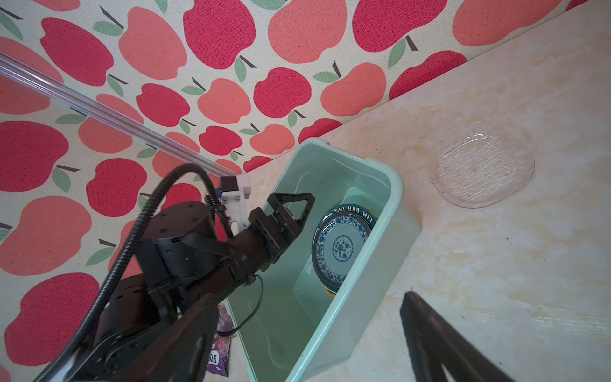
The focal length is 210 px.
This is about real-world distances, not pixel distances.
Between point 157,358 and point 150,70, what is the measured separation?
29.00 inches

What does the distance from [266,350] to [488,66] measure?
0.680m

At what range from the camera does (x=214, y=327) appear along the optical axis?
0.100 m

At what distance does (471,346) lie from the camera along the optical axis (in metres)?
0.061

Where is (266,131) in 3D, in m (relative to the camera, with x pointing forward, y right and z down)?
(0.760, -0.152, -0.170)

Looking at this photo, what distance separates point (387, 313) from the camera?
40.3 centimetres

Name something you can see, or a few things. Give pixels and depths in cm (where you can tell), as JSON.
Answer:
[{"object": "clear glass plate", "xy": [481, 171]}, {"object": "mint-green plastic bin", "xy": [363, 290], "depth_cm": 32.4}]

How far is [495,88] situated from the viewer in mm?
427

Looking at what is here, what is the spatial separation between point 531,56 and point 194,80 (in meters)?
0.779

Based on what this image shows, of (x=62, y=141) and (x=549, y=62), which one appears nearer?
(x=549, y=62)

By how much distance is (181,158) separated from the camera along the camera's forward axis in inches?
34.10

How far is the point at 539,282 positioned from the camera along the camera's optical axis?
0.973 ft

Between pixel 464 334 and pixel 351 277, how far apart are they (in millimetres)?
217

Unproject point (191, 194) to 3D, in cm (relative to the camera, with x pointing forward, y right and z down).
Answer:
(87.4, -48.3, 4.6)

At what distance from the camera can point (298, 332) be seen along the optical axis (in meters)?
0.438

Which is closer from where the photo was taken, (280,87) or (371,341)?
(371,341)

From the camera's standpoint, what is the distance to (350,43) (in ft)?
1.622

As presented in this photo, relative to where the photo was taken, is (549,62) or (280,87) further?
(280,87)
